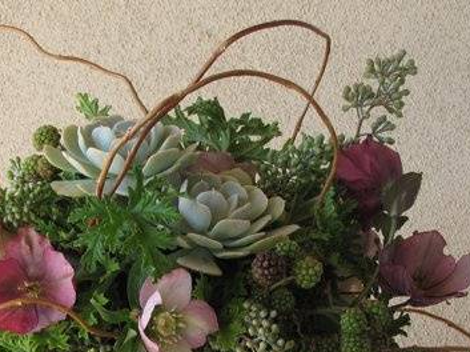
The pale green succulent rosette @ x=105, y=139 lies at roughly 1.030m from the camera.
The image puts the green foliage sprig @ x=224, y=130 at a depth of 1.109m.
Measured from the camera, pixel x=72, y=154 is 1.021m away.
